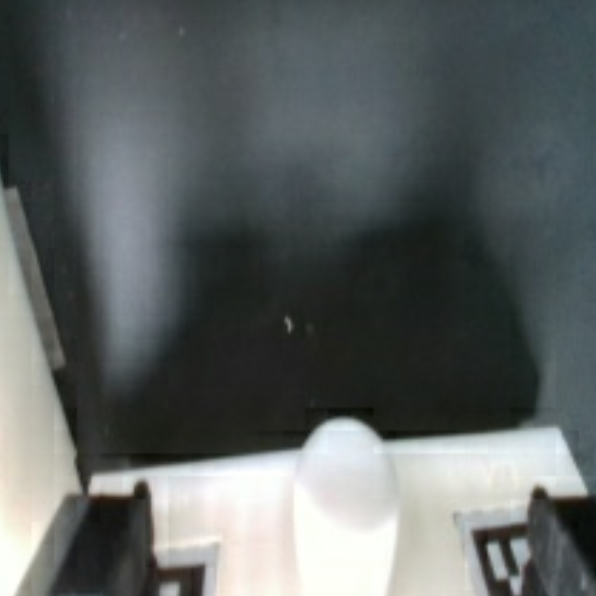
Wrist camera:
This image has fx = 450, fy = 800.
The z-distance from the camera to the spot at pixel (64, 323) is 10.0 cm.
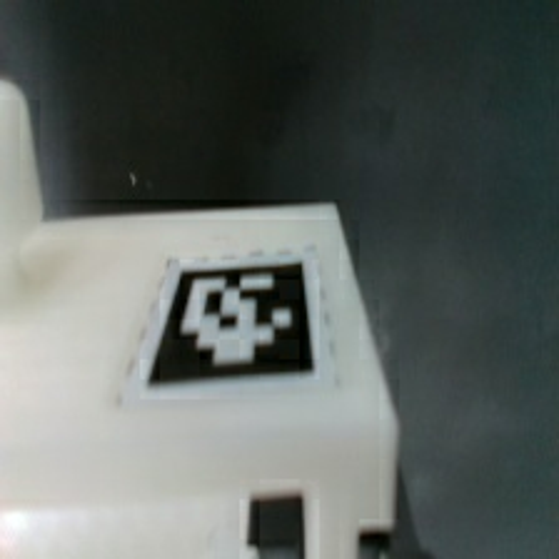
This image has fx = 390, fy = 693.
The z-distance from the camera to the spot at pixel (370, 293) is 13.7 cm.
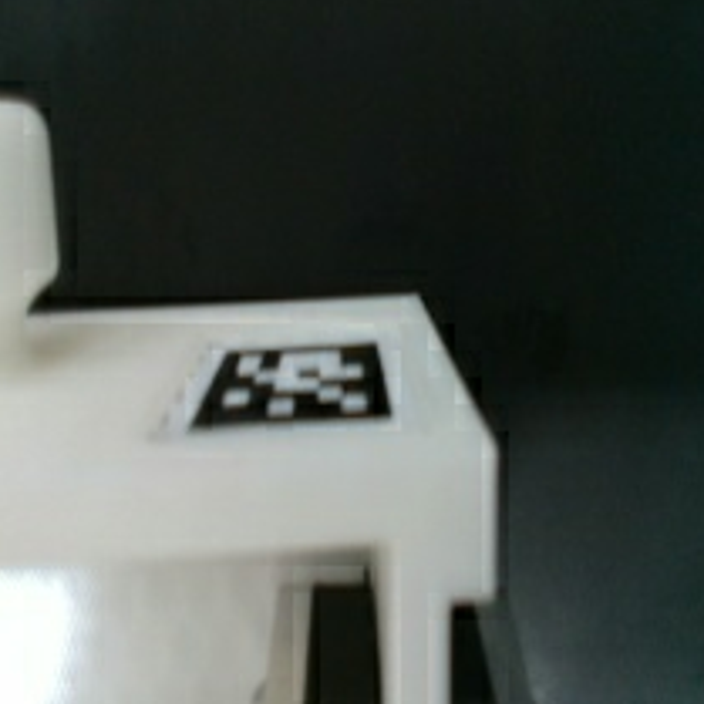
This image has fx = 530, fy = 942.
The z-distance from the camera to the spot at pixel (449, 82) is 8.3 cm.
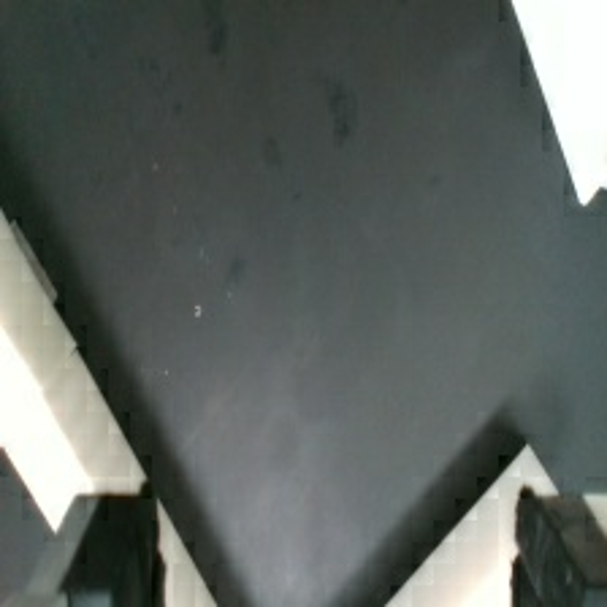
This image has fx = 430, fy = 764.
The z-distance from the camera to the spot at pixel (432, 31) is 17.7 cm.
